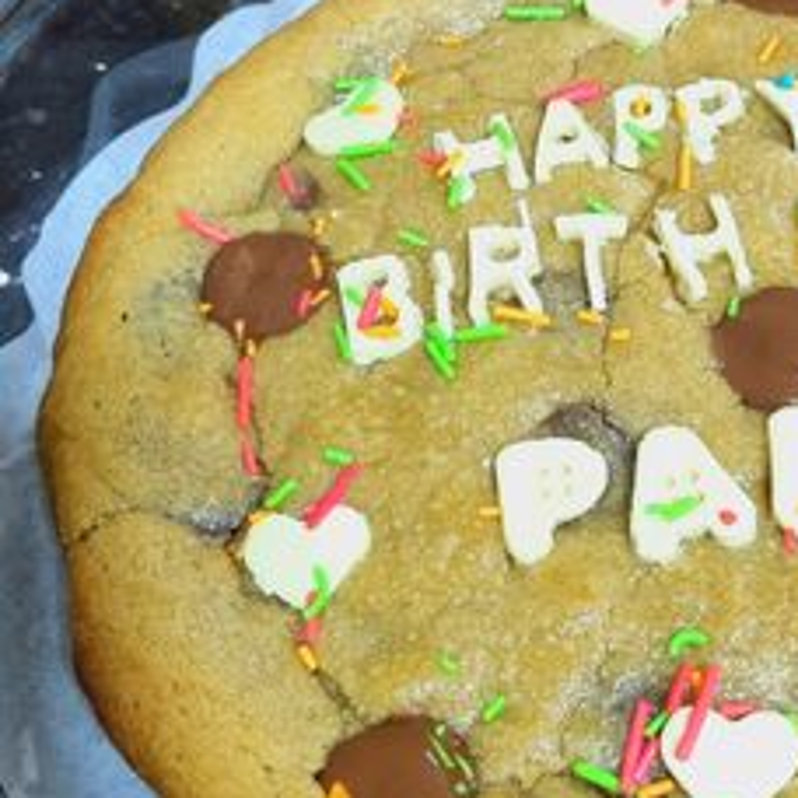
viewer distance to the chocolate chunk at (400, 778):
46 cm
